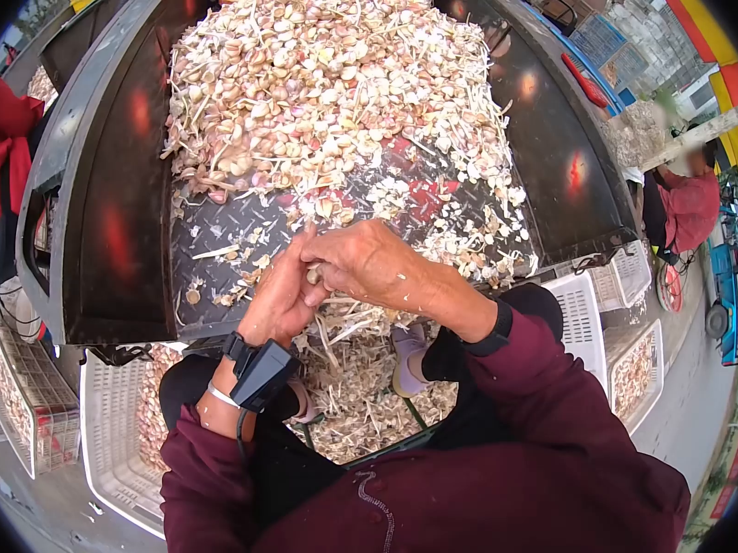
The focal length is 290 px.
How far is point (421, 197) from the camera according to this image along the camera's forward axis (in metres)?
0.470

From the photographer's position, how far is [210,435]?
21.0cm

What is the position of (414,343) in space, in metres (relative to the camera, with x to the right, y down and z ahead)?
(0.116, 0.171, 0.708)

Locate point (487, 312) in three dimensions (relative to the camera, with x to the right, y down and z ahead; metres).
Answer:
(0.113, 0.034, 0.253)

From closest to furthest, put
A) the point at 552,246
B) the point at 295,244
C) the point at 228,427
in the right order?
the point at 228,427 → the point at 295,244 → the point at 552,246

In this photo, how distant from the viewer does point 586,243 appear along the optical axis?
1.223 ft

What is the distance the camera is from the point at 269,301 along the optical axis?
0.877ft

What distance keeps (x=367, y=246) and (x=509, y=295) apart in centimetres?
22.5

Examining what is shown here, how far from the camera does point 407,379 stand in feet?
2.231

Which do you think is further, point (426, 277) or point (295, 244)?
point (295, 244)

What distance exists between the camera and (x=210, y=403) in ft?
0.769

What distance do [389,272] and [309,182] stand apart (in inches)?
10.41

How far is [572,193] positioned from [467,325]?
34.3cm

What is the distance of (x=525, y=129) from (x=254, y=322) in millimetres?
562

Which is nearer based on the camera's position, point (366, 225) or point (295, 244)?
point (366, 225)

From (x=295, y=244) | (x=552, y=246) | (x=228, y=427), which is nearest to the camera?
(x=228, y=427)

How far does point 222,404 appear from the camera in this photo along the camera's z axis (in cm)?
23.5

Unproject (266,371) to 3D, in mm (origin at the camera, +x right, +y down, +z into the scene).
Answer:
(-88, 82, 225)

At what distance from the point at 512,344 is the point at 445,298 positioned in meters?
0.084

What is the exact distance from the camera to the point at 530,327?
25.7cm

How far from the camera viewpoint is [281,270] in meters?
0.278

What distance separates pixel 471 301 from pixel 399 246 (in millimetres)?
84

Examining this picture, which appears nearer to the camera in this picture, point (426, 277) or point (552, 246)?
point (426, 277)
